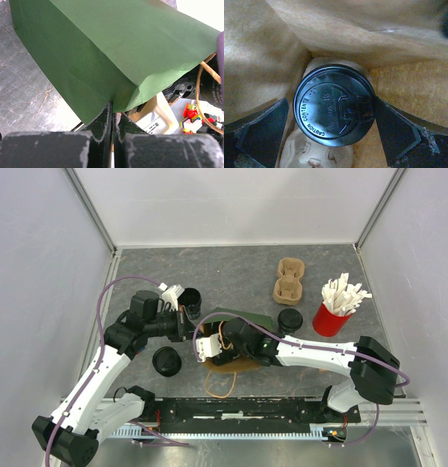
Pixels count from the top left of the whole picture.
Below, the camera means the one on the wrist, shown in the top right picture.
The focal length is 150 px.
[request] teleop check: sideways distance from claw to the takeout coffee cup located at column 335, row 105, in cm? Answer in JSON. Count left as positive.
[reply] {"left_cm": -0.5}
